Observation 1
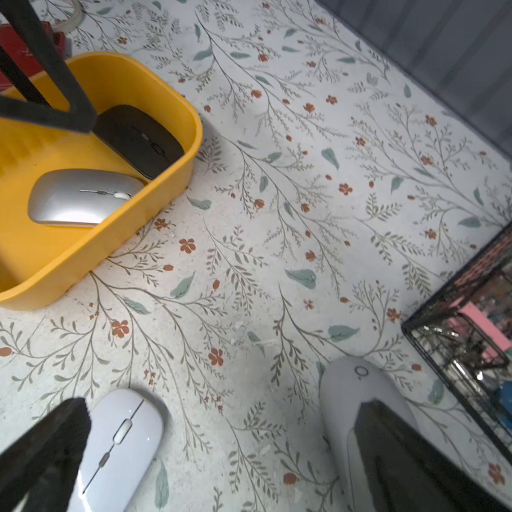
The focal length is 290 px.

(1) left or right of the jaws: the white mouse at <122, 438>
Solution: Left.
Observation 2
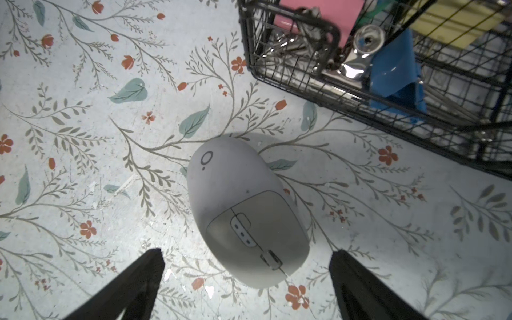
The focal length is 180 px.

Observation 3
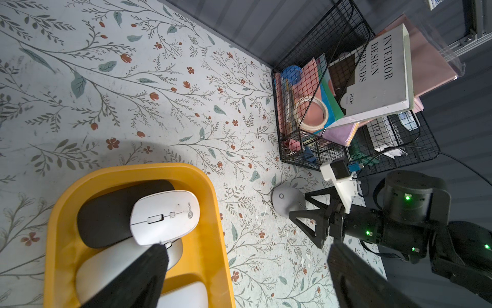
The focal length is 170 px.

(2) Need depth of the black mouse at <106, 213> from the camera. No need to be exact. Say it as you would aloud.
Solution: Twenty-one centimetres.
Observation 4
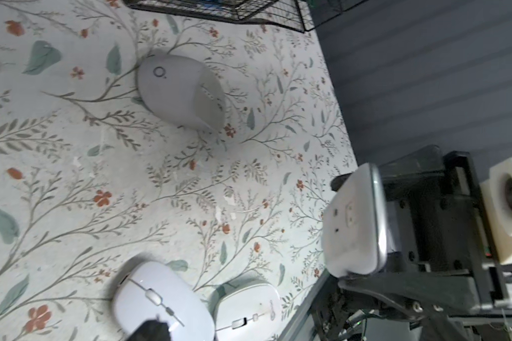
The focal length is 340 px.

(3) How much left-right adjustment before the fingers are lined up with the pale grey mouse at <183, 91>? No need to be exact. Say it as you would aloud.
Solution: Left: eleven centimetres.
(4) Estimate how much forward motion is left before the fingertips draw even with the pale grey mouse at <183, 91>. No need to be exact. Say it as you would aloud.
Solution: Twenty-six centimetres.
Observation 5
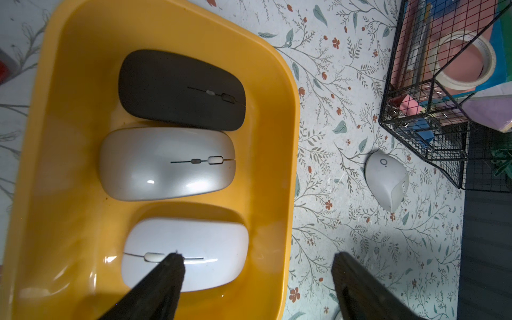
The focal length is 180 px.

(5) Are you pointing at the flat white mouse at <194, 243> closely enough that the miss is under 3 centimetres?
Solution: No.
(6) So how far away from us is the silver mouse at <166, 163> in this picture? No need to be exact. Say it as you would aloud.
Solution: Fourteen centimetres.
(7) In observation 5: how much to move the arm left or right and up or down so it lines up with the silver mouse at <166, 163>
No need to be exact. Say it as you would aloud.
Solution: Left: seven centimetres and up: two centimetres.
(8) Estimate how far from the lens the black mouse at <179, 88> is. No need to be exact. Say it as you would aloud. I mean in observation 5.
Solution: Fifteen centimetres.
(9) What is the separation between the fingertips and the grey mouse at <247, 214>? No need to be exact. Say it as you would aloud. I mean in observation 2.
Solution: Two centimetres.
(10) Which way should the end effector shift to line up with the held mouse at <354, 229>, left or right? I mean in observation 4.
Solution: Right.
